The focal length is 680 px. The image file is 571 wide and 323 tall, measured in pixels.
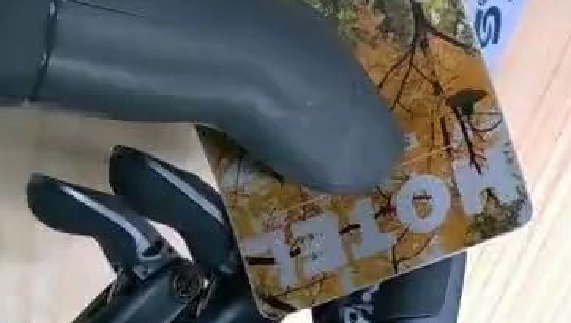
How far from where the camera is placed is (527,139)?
18.4cm

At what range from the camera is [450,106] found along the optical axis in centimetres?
11.7

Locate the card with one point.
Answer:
(388, 84)

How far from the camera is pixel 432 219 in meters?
0.117

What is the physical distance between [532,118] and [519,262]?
0.051 meters

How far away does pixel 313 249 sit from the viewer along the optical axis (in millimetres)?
123

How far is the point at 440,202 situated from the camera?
11.7cm

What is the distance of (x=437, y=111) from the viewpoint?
11.8cm

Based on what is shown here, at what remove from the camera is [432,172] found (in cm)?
11.8

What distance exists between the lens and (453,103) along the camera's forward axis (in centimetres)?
11.7

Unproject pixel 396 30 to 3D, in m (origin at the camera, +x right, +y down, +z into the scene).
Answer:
(0.019, -0.022, 0.119)

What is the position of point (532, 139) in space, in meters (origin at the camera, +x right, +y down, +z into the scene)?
(0.069, -0.006, 0.184)
